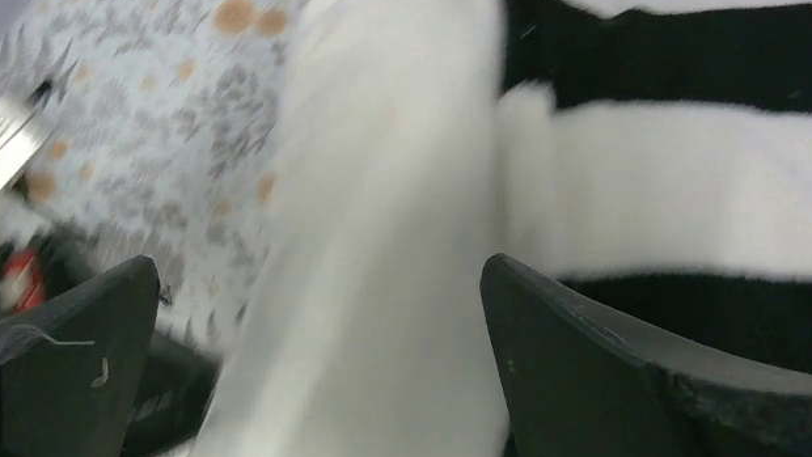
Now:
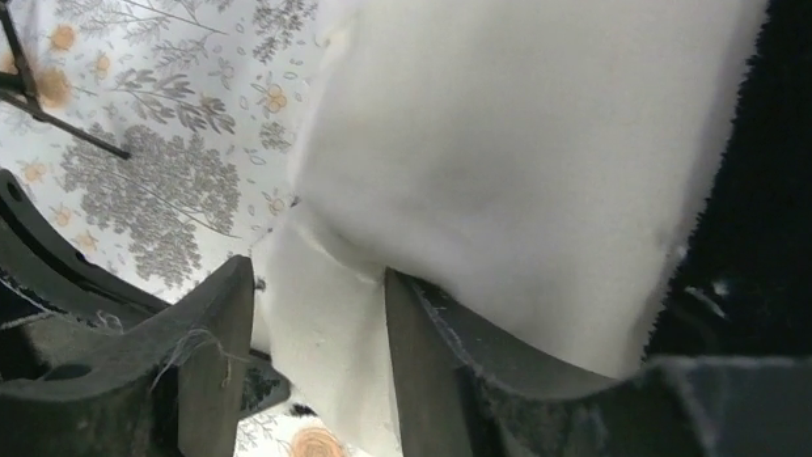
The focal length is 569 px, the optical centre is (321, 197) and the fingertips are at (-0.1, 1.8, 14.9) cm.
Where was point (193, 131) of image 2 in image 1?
[152, 228]
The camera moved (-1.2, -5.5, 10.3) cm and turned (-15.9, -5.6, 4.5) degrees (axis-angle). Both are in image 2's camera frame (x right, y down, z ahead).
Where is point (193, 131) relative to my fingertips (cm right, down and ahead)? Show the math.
In image 1: (152, 228)
Lens distortion: small
Corrected for the turn = (152, 228) rotated by (15.9, 5.6, -4.5) degrees = (205, 80)
Shift in y = 80 − 131 = -51 px
Pixels from centre = 80 − 197 = -117 px
Depth = (focal length × move down − pixels from centre × move ahead) / shift = (569 × (-5.5) − (-117) × 10.3) / (-51) = (-3129.5 − (-1205.1)) / (-51) = -1924.4 / (-51) = 37.7 cm
Right of the camera = (x − centre x) × depth / focal length = (193 − 321) × 37.7 / 569 = -8.5 cm
Down from the camera = (y − centre y) × depth / focal length = (131 − 197) × 37.7 / 569 = -4.4 cm
Offset = (right, down, depth) − fingertips = (-8.5, -4.4, 37.7) − (-0.1, 1.8, 14.9) = (-8.4, -6.2, 22.8) cm
Between the fingers? no
